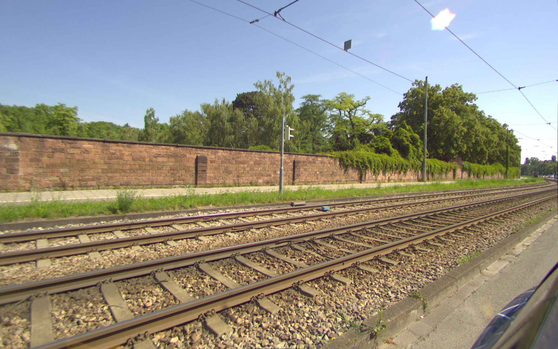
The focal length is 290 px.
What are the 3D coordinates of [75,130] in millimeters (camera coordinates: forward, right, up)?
(65791, -45577, 8979)

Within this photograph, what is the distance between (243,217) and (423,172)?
1220 inches

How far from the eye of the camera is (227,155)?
15947 mm

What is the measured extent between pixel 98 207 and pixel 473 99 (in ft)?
208

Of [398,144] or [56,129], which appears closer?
[398,144]

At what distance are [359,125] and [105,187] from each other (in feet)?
149

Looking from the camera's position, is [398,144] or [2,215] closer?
[2,215]

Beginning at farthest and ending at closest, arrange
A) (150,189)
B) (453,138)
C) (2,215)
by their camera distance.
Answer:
(453,138)
(150,189)
(2,215)

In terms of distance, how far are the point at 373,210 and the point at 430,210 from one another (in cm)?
264

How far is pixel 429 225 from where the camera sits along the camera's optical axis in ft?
26.9

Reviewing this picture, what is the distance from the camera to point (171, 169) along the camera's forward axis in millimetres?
14006

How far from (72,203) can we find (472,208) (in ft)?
48.1

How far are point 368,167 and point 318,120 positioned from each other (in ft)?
171

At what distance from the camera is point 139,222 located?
6.78 m

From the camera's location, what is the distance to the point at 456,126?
43.4 meters

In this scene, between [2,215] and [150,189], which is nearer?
[2,215]

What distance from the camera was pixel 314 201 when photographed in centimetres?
1185

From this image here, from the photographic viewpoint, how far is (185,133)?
60.0 m

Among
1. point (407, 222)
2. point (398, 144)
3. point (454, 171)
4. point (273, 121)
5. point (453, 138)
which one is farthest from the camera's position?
point (453, 138)

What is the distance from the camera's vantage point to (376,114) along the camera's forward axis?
141 ft

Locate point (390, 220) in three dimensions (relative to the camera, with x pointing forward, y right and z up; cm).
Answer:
(834, 333, -137)

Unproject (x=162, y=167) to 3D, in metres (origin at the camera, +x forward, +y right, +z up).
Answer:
(13.70, -5.37, 0.16)

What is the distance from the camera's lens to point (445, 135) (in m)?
45.6
